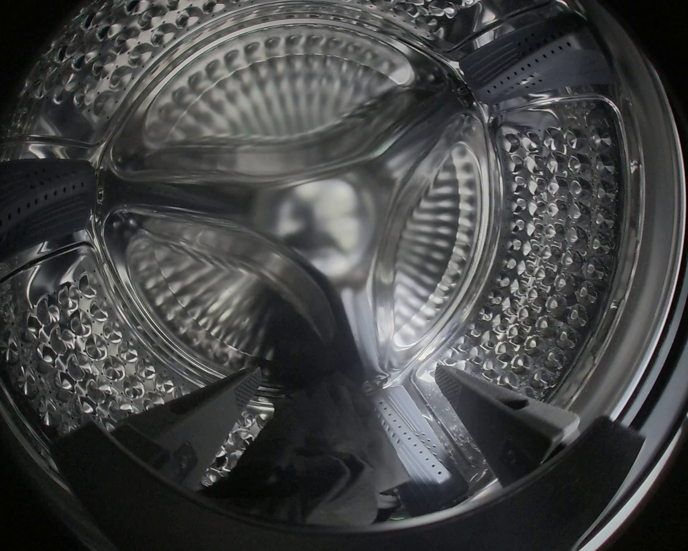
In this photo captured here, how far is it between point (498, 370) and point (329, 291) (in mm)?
236

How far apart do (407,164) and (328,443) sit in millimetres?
259

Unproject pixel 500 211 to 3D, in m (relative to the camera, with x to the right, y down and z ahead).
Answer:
(0.232, -0.093, 0.215)

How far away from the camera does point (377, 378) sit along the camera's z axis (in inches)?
10.03

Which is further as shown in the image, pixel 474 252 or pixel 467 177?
pixel 474 252

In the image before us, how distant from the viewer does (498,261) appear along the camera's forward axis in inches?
9.05

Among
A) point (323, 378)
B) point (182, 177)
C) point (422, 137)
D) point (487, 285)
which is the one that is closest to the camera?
point (182, 177)

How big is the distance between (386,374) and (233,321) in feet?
0.74

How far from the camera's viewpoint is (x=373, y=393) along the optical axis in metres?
0.23

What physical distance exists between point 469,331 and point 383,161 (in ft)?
0.86

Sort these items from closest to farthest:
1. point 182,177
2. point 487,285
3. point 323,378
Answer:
point 182,177, point 323,378, point 487,285

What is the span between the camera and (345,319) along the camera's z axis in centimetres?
20.1

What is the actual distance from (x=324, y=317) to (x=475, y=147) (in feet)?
0.97

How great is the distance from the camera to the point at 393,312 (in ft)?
0.71

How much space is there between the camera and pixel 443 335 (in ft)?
0.89

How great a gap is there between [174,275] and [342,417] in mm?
222

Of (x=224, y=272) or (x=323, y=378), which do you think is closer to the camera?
(x=224, y=272)

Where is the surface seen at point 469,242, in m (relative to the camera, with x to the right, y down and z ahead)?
(0.202, -0.051, 0.260)

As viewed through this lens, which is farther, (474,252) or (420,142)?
(474,252)

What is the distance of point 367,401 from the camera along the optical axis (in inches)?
7.42

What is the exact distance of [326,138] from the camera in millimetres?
132

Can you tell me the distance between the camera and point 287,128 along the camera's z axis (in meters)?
0.13

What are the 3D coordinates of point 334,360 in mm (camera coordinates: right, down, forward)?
(-12, 110, 224)
